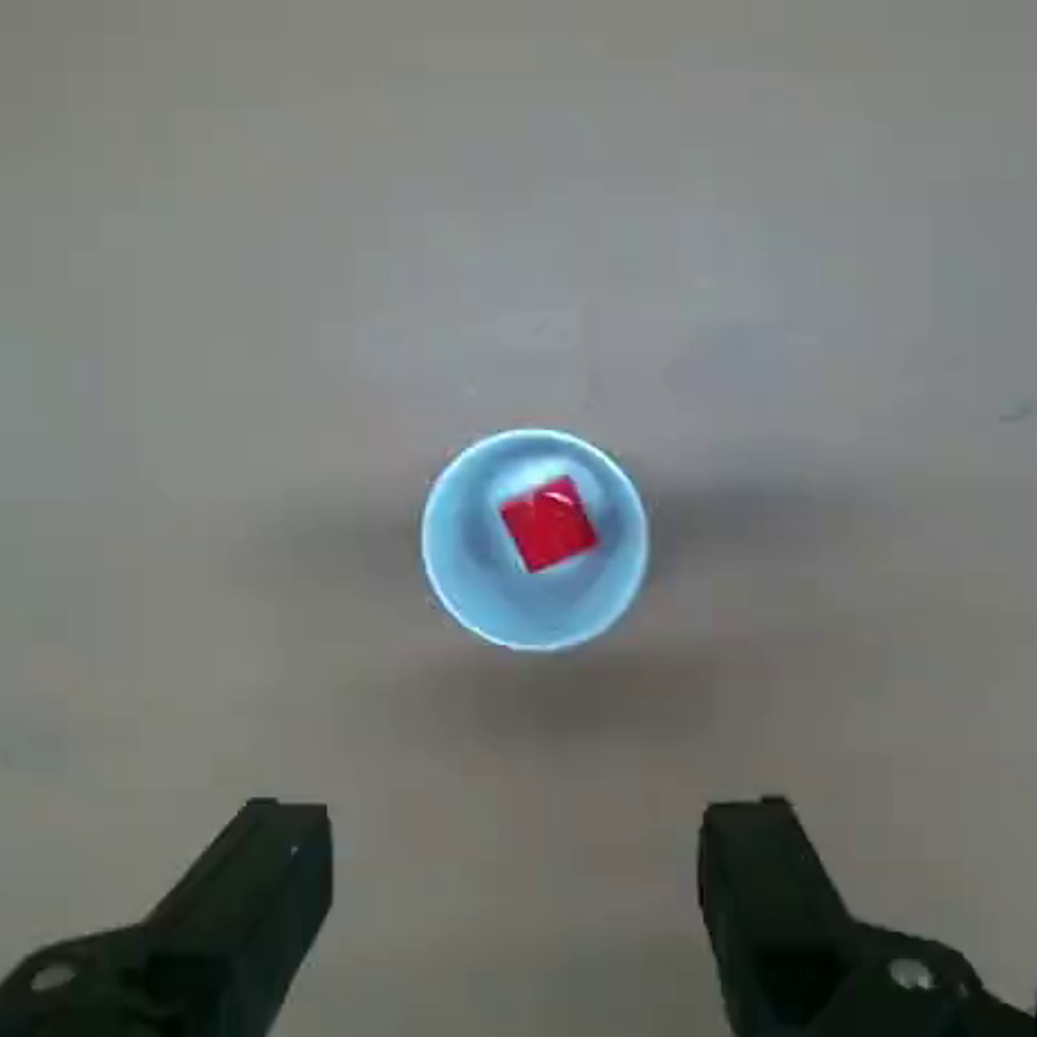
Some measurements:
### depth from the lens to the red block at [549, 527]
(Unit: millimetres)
337 millimetres

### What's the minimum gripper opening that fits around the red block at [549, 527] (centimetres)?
3.1 centimetres

